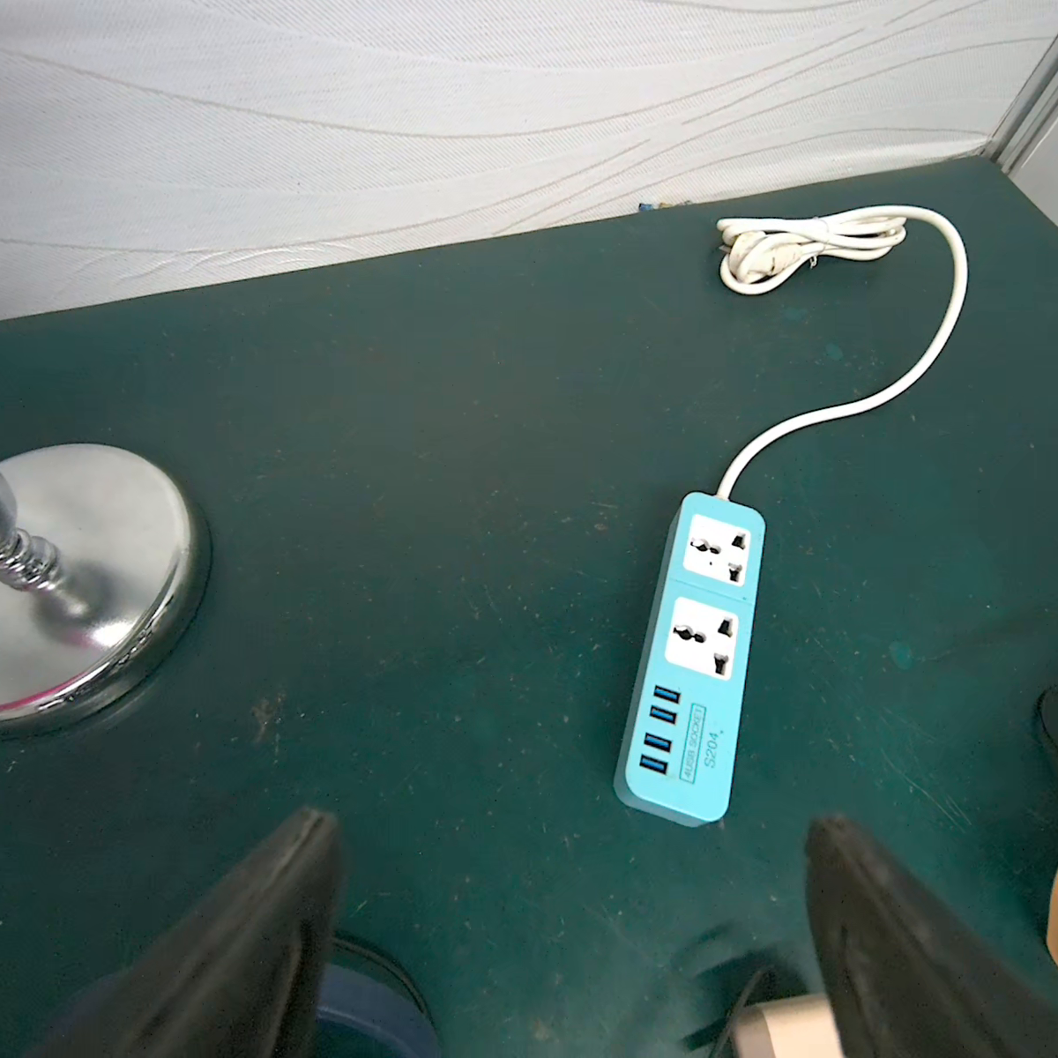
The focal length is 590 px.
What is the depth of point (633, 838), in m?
0.283
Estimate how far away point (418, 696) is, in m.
0.302
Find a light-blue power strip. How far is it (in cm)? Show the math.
Position in the image: (685, 711)
Opposite edges: (666, 818), (729, 502)
Span in the image = sqrt((729 - 666)**2 + (818 - 502)**2) = 322 px
True span ~ 16.0 cm
Depth = focal length * true span / span in the image = 590 * 16.0 / 322 = 29.3 cm
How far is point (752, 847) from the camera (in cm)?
28.5
